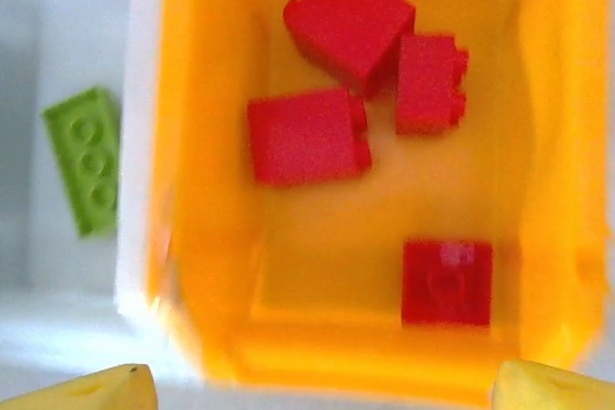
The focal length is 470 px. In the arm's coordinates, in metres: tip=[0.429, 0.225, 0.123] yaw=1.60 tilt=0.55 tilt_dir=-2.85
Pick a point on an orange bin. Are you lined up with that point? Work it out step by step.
Orange bin: at (556, 162)
Going straight down, the gripper lands at: (357, 321)
Error right in the image ≈ 0.059 m
Error up in the image ≈ 0.050 m
Image right, in the arm's axes = (cos(yaw), sin(yaw)) = (cos(1.60), sin(1.60)) = (-0.029, 1.000)
Image up, in the arm's axes = (-sin(yaw), cos(yaw)) = (-1.000, -0.029)
Move = error right × image right + error up × image up = 0.059 × (-0.029, 1.000) + 0.050 × (-1.000, -0.029) = (-0.052, 0.058) m
New position = tip + move = (0.429, 0.225) + (-0.052, 0.058) = (0.377, 0.283) m
Distance to move = √((-0.052)² + 0.058²) = 0.078 m
Lined up (within 0.02 m)? 0.078 ≥ 0.02, so no
